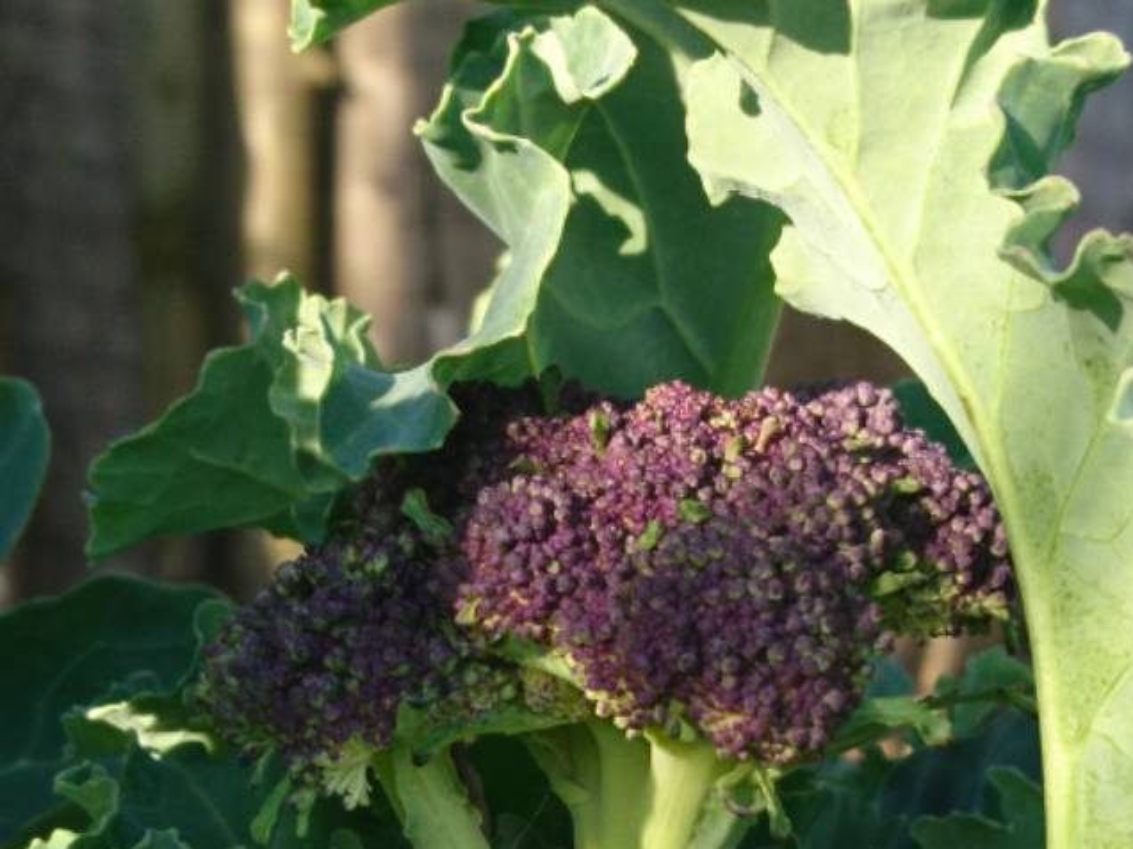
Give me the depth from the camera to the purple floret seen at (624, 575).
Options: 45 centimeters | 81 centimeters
45 centimeters

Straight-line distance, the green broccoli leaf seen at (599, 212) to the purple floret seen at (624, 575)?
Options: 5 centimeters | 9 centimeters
9 centimeters

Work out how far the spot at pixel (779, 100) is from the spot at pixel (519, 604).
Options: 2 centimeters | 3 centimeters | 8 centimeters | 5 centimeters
8 centimeters

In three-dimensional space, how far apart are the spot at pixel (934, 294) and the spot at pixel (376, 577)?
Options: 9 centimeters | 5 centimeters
9 centimeters

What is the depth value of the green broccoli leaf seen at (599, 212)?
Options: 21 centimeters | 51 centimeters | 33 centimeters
51 centimeters

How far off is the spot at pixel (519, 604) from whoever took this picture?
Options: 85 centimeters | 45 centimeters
45 centimeters

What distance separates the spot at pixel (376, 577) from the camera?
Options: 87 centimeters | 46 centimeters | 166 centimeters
46 centimeters

